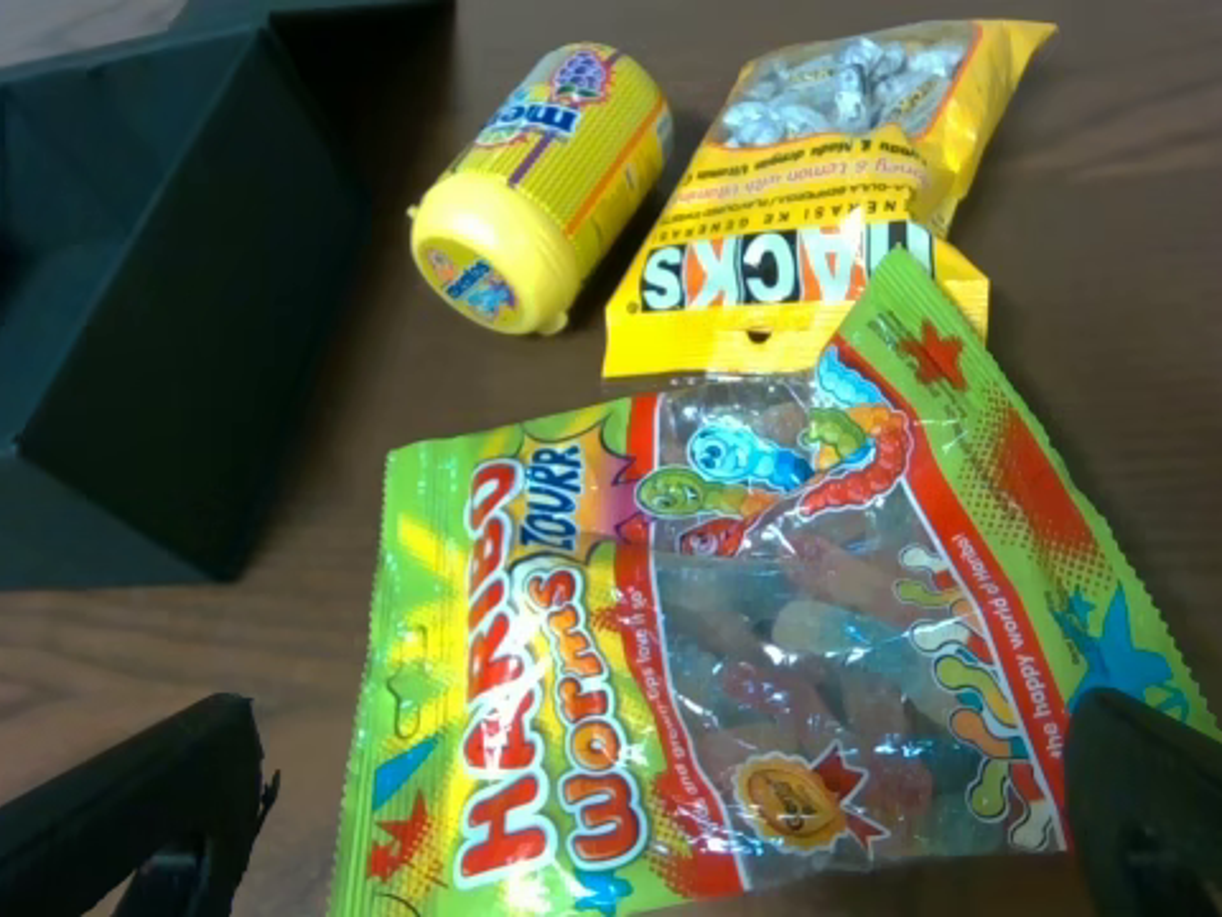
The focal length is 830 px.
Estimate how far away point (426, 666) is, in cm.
21.2
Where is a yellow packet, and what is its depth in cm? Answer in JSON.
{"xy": [828, 177], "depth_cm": 23.3}
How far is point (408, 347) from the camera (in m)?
0.295
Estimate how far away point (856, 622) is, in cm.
18.1
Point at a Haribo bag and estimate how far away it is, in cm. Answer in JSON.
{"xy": [762, 599], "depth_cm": 18.9}
